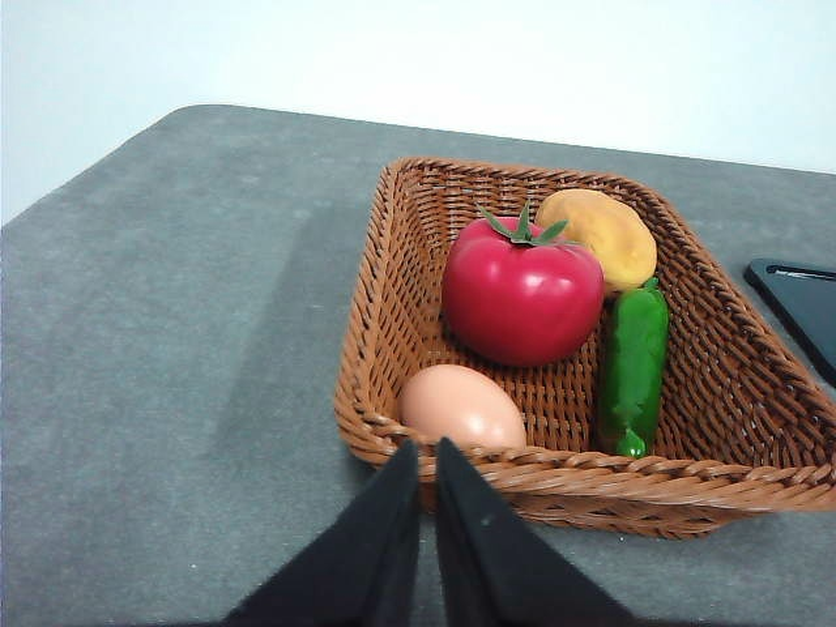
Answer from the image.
Prompt: how far sideways is the brown wicker basket near 379,295 from the tool tip
Answer in millimeters.
Response: Probably 23 millimeters left.

Prompt: Which way should I jog the tool to line it up with the egg near 461,406, left or right?
Response: For the egg near 461,406, it's right.

Prompt: What's the camera's distance to the egg near 461,406? Answer in millimeters.
Response: That's 239 millimeters.

Prompt: Tell me whether the green pepper near 632,366 sits left of the fingers. (yes/no)
Response: No

Prompt: Straight-line distance, gripper fingertips to the orange-yellow fruit near 601,235? Answer in millimeters.
Response: About 266 millimeters.

Prompt: How far apart sideways are the gripper tips and the red tomato near 523,295, and in what direction? Answer in millimeters.
Response: Something like 45 millimeters right.

